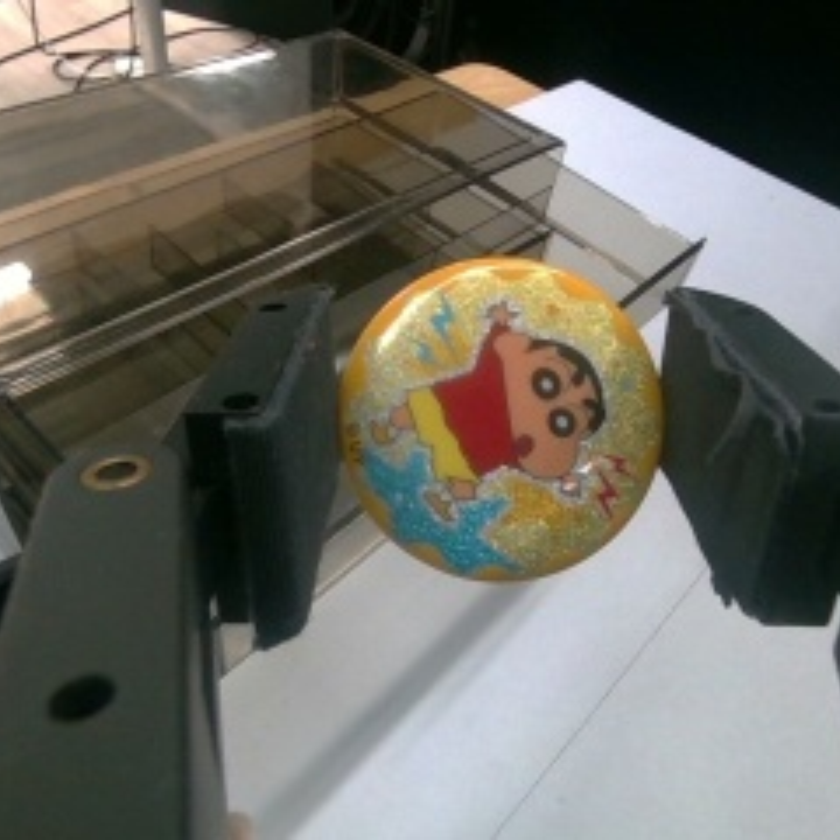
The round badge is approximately 4.0 cm in width.
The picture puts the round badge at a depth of 9.3 cm.
